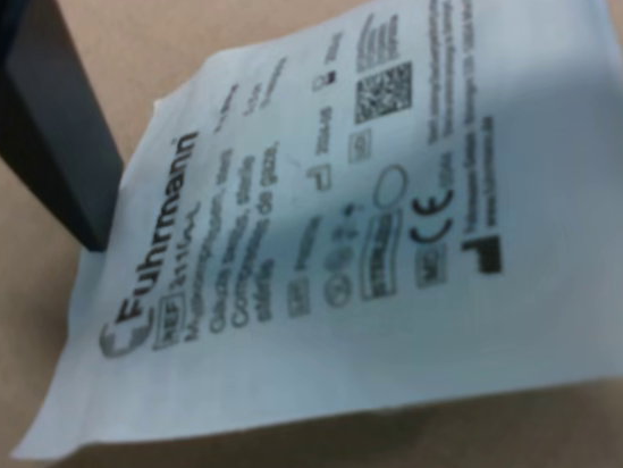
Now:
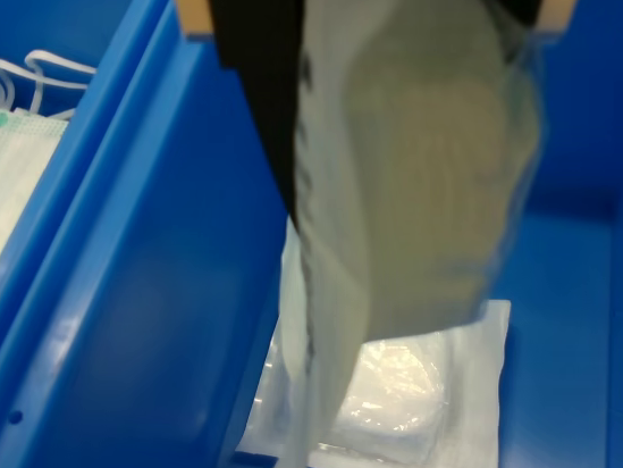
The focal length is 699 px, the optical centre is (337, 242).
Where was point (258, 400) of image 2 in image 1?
out of view
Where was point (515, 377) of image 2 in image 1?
out of view
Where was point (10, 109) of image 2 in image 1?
out of view
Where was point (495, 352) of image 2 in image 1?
out of view
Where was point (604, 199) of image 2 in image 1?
out of view
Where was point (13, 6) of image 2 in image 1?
out of view
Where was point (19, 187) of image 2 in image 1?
out of view
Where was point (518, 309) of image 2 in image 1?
out of view
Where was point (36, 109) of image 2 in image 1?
out of view
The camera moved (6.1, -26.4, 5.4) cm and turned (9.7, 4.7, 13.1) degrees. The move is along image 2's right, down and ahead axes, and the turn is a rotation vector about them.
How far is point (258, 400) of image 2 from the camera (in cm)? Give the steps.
Match in image 1: out of view, so can't triangulate
Depth by eye ≈ 25.4 cm
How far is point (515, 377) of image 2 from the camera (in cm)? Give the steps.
Match in image 1: out of view, so can't triangulate
Depth by eye ≈ 25.8 cm
